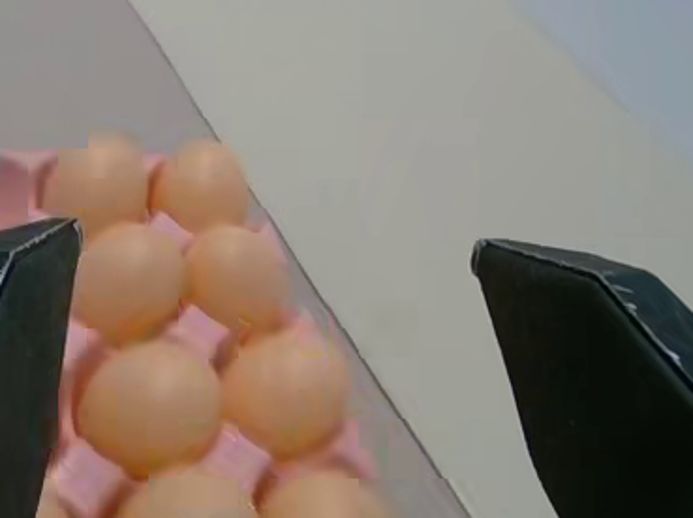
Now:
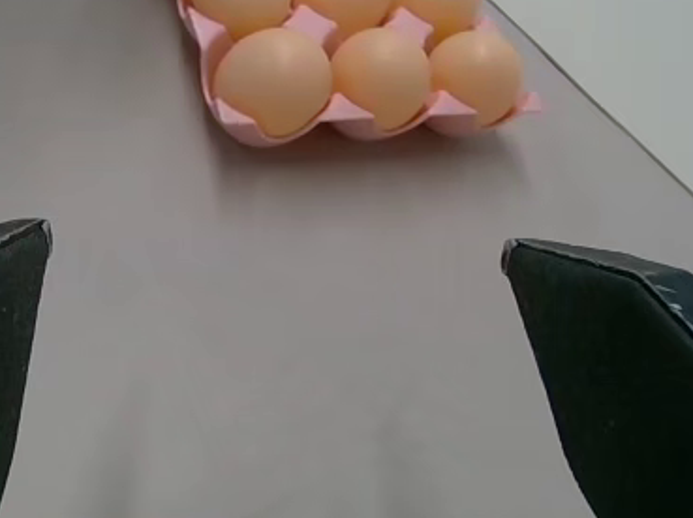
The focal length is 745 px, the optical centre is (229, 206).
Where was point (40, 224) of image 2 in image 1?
on the gripper
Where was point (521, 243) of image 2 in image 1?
on the gripper
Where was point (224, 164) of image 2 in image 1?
out of view
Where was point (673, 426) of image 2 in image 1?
on the gripper
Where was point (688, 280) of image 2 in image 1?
on the gripper
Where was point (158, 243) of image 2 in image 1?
out of view
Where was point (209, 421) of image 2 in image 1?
out of view
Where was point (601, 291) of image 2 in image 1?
on the gripper
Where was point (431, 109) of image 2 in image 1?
out of view
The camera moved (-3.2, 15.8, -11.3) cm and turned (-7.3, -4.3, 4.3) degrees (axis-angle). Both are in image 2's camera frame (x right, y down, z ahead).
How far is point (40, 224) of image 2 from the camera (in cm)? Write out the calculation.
In image 1: it moves with the camera, so can't triangulate
Estimated depth ≈ 10.1 cm
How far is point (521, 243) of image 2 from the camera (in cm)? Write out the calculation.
In image 1: it moves with the camera, so can't triangulate
Estimated depth ≈ 10.1 cm
